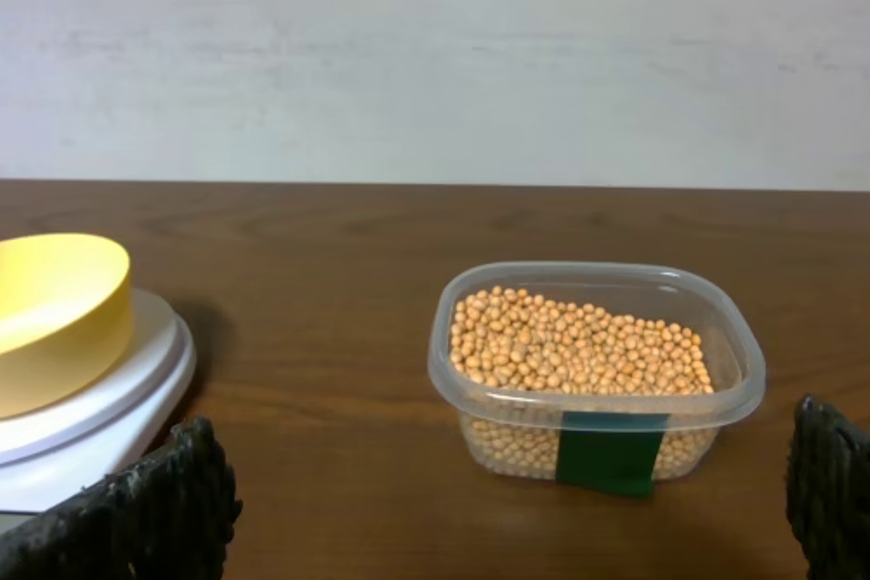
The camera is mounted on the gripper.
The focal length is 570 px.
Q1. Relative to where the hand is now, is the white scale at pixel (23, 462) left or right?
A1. Left.

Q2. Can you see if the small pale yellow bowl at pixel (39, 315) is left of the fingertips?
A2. Yes.

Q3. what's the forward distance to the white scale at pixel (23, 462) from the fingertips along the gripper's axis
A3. 13.0 centimetres.

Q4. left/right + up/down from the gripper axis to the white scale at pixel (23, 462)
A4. Left 22.5 centimetres, then down 12.2 centimetres.

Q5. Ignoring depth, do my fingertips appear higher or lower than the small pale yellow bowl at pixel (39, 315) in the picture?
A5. Lower.

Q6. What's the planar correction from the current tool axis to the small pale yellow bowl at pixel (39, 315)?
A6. Left 27.0 centimetres, then down 8.9 centimetres.

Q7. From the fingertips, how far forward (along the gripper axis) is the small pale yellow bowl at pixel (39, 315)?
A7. 21.5 centimetres.

